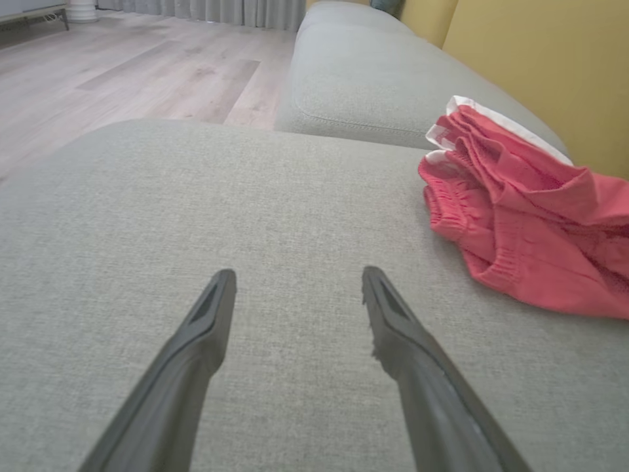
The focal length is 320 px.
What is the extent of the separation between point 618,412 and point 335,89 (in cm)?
59.3

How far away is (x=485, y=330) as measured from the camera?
0.19 metres

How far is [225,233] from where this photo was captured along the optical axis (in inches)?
8.76

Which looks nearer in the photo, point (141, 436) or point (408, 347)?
point (141, 436)

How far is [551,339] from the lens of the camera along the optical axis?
188 mm

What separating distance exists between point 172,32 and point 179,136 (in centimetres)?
286.8

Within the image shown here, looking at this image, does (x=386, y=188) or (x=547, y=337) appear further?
(x=386, y=188)

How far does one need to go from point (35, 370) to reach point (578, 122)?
889mm

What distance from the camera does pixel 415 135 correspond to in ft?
1.85

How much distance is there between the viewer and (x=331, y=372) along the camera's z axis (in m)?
0.16

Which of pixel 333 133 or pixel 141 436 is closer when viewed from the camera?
pixel 141 436

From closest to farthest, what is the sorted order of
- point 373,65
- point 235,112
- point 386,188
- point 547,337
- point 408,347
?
point 408,347 < point 547,337 < point 386,188 < point 373,65 < point 235,112

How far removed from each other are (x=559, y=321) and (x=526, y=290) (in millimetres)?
31

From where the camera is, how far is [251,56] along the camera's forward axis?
2.22 meters

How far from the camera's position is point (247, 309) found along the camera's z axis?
178 mm

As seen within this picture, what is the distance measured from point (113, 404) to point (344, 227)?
17.7 cm

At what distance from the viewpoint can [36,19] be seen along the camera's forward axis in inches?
89.71

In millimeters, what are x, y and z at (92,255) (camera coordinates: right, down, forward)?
(-143, 12, 196)

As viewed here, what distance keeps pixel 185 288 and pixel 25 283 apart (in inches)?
3.77

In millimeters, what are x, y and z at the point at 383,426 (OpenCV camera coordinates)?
(32, 87, 143)

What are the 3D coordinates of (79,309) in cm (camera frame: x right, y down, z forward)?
(-12.9, 4.0, 16.5)

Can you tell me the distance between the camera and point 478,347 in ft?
0.58

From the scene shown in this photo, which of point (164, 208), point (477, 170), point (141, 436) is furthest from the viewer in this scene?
point (164, 208)
